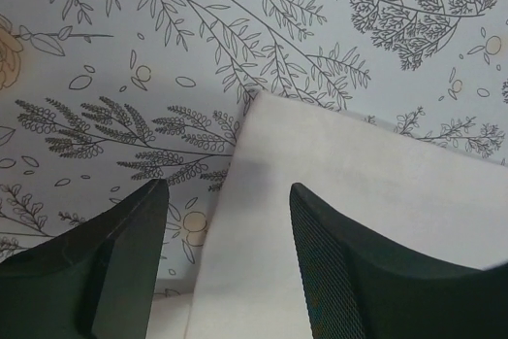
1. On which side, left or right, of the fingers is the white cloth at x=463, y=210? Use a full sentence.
For alignment with the white cloth at x=463, y=210, the direction of travel is right.
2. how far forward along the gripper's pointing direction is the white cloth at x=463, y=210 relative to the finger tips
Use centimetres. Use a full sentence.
The approach-axis offset between the TCP and the white cloth at x=463, y=210 is 2.1 cm.
